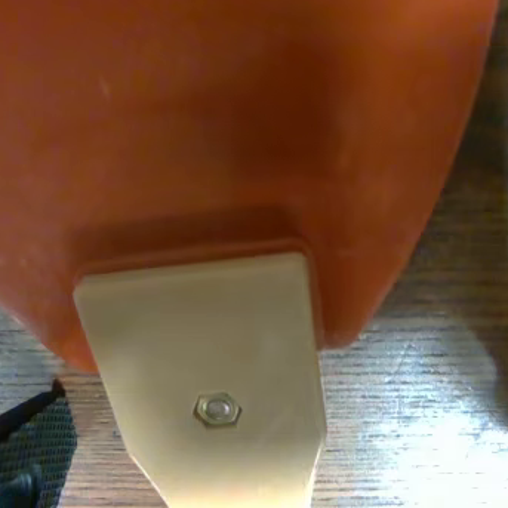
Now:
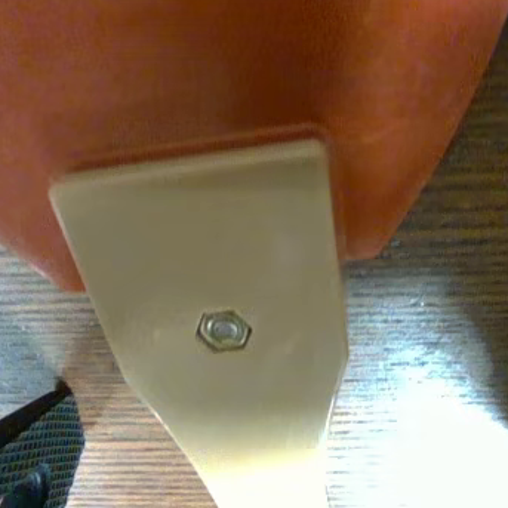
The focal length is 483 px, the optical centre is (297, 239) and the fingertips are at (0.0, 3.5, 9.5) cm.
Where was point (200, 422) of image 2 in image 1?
[194, 484]
